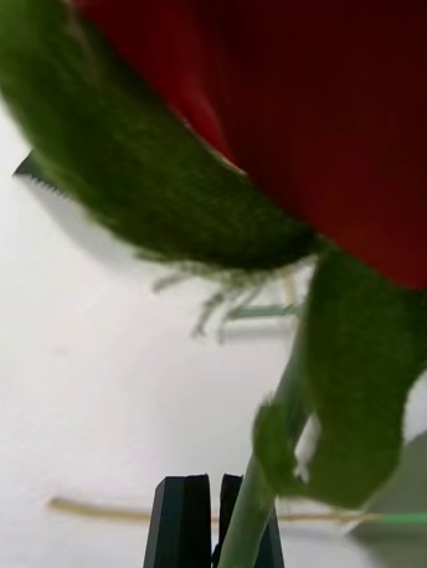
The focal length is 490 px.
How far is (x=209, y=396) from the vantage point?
0.256 meters

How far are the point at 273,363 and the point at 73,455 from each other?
0.110 metres

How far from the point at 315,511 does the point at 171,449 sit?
0.080m

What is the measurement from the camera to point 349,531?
255 mm

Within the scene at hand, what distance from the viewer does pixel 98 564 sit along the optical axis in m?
0.228

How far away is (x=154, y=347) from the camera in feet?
0.838

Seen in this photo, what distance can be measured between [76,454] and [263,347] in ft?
0.354

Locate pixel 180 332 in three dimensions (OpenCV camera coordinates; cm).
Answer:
(-1.7, 2.6, 26.0)

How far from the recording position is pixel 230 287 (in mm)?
272

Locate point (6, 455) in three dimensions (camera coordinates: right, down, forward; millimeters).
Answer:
(-95, 79, 230)

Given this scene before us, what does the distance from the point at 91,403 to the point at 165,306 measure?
0.199 ft

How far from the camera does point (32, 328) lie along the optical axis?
0.804 feet

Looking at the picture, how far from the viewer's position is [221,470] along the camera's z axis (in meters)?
0.249

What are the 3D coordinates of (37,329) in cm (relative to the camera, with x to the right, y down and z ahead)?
(-8.7, 2.2, 24.5)

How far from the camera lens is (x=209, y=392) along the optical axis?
25.6 centimetres

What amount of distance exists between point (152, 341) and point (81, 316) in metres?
0.038

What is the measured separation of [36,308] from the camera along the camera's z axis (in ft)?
0.812

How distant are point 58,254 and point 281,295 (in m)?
0.123
